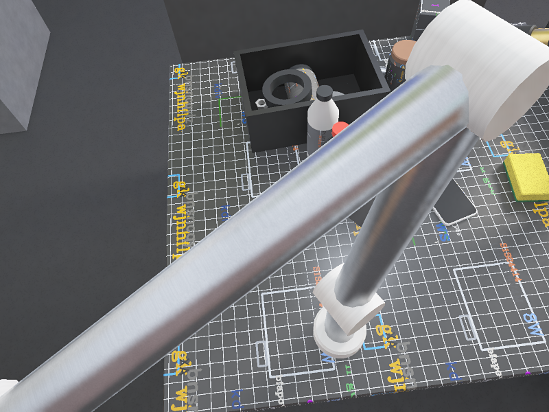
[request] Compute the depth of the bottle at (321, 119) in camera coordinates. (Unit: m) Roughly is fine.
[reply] From the viewpoint of this photo, the bottle at (321, 119) is 0.82m away.
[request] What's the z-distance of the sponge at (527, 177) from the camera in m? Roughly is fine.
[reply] Relative to the camera, the sponge at (527, 177) sits at a depth of 0.86m.
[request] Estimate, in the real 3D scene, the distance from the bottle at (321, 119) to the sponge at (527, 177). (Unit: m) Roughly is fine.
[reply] The distance of the bottle at (321, 119) from the sponge at (527, 177) is about 0.43m.
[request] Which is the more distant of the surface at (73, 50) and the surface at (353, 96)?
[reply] In this photo, of the surface at (73, 50) and the surface at (353, 96), the more distant one is the surface at (73, 50).
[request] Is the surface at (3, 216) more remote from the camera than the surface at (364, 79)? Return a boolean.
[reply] true
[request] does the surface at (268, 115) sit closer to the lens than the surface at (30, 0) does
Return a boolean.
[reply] true
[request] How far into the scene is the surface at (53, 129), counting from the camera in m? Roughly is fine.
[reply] The photo places the surface at (53, 129) at a depth of 2.02m.
